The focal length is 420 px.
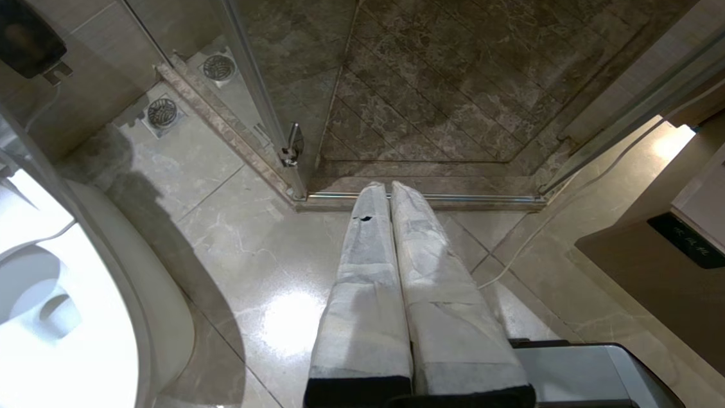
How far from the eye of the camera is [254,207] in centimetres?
107.6

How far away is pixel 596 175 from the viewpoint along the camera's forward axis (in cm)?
110.7

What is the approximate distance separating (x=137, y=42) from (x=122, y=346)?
788mm

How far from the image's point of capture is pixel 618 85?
34.33 inches

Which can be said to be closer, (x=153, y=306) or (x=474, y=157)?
(x=153, y=306)

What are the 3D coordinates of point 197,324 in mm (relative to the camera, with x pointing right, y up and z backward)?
(-397, -290, -983)

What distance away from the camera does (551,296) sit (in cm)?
101.4

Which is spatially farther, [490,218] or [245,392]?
[490,218]

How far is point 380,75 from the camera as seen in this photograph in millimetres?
1172

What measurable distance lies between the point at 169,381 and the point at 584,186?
1108mm

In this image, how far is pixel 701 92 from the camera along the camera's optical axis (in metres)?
0.748

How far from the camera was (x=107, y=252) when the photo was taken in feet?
2.148

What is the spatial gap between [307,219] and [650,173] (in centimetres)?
90.1

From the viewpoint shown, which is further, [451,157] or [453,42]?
[453,42]

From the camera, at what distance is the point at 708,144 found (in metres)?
0.748

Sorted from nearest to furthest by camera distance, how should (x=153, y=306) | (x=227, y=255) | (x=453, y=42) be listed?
(x=153, y=306) → (x=227, y=255) → (x=453, y=42)

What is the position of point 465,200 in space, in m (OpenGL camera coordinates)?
(0.256, 0.009, -1.048)

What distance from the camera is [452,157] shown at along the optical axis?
110.1cm

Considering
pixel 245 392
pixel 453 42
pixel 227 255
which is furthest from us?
pixel 453 42

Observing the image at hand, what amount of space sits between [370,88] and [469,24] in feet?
1.171

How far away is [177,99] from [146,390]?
2.753 feet

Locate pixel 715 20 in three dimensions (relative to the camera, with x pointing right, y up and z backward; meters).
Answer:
(0.531, 0.276, -0.651)

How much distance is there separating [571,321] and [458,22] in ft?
2.836
